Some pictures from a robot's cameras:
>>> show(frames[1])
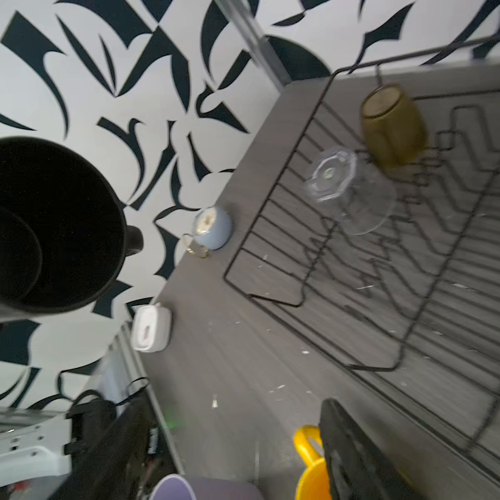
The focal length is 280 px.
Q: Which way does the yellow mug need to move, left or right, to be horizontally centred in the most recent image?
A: left
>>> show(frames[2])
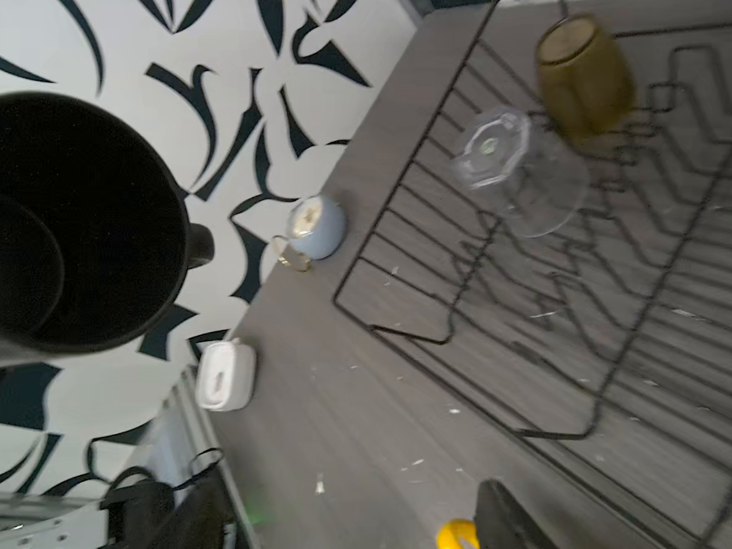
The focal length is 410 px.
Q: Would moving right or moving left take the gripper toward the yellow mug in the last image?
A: right
